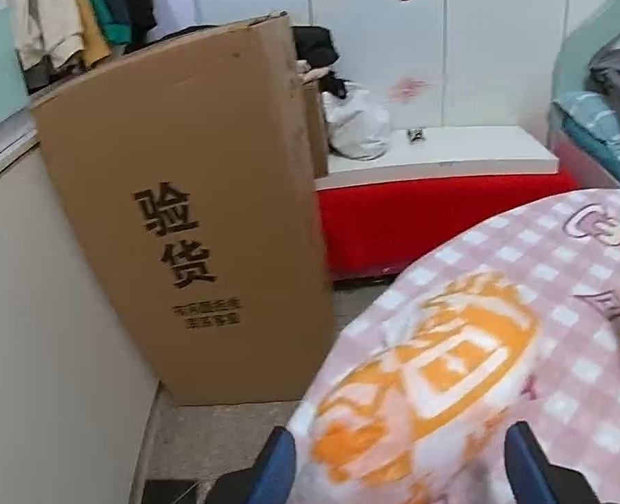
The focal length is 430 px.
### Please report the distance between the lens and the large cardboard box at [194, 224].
~0.738 m.

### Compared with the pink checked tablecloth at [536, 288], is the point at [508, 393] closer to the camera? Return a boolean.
True

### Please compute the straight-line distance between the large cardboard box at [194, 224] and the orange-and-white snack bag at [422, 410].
~0.686 m.

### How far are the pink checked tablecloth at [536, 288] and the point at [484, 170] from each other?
~0.974 m.

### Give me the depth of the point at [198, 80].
~0.590 m.

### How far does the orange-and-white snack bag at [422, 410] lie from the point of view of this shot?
~0.099 m.

